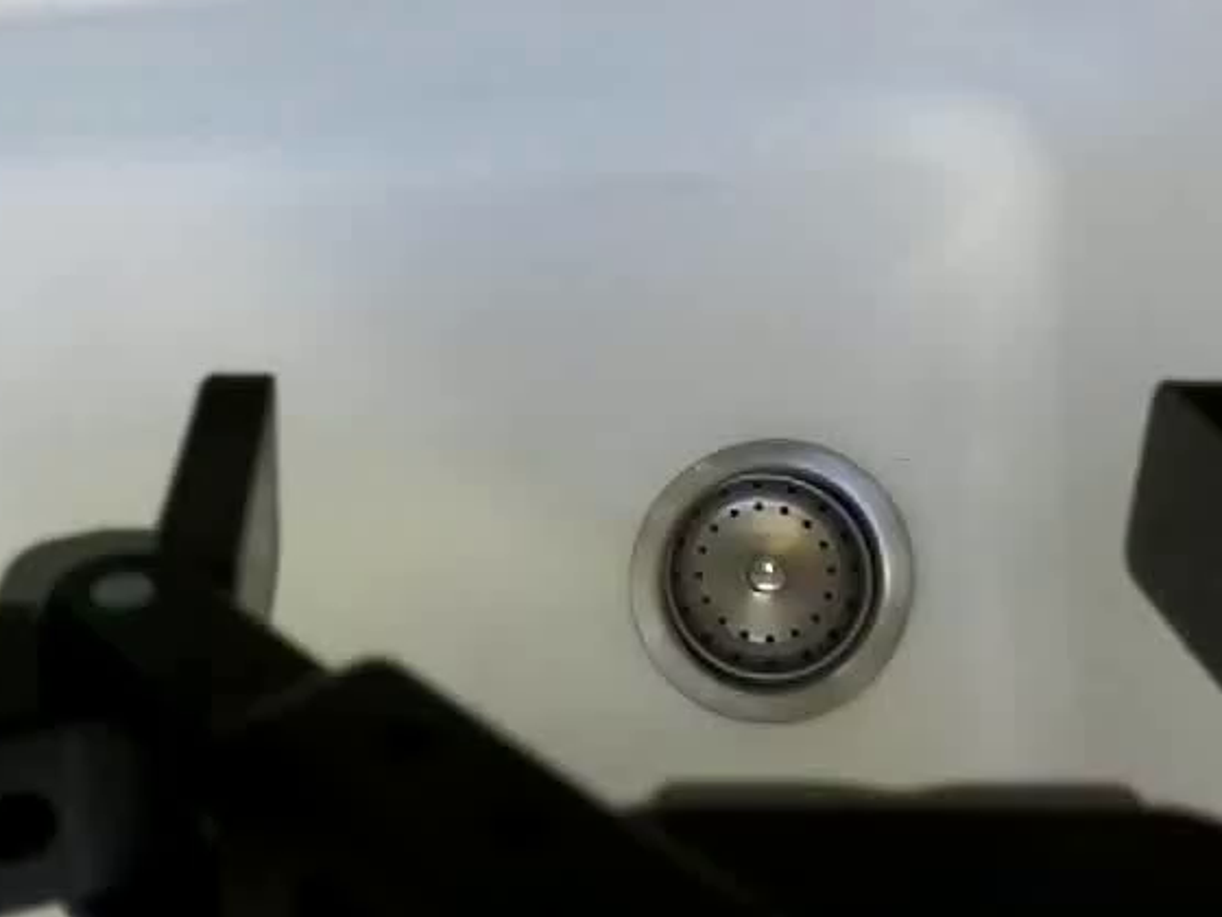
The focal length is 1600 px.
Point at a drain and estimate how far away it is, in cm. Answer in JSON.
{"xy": [769, 566], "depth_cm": 62.8}
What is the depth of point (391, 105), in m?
0.604
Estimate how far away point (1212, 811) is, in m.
0.556
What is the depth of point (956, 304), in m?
0.619
